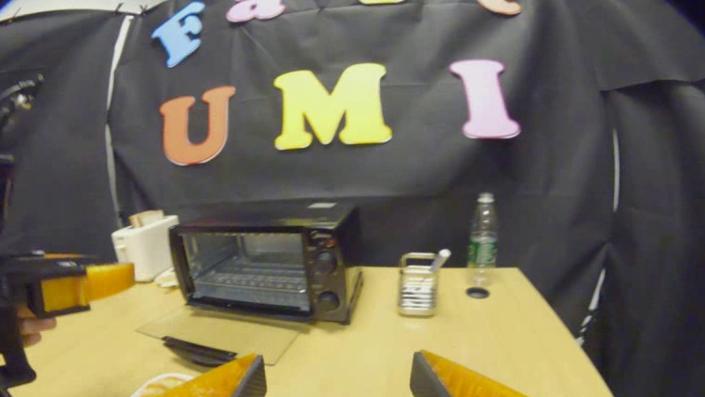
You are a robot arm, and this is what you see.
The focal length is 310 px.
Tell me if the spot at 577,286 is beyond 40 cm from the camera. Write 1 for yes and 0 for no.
1
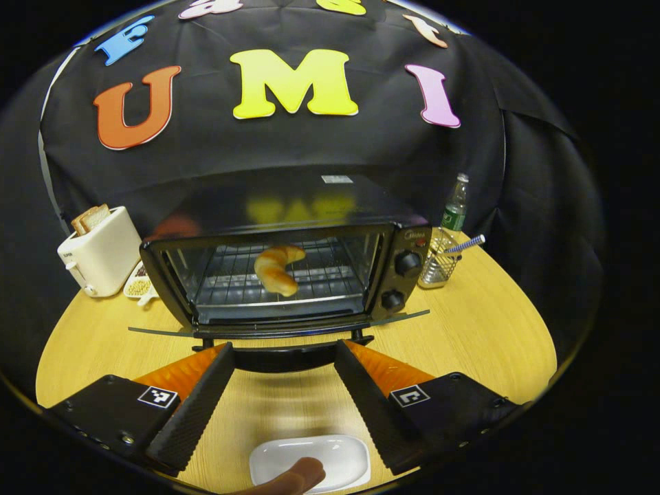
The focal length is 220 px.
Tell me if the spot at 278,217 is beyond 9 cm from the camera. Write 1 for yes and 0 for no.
1
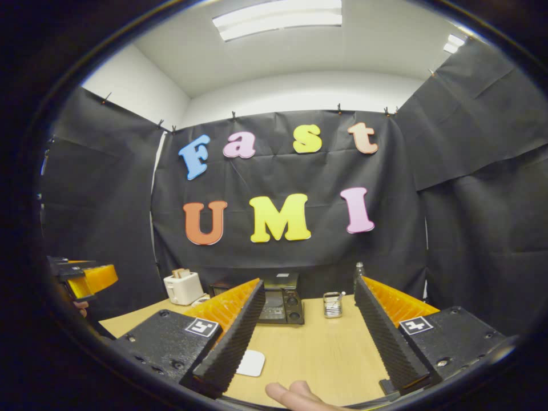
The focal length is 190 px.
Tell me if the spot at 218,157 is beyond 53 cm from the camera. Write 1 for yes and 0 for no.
1
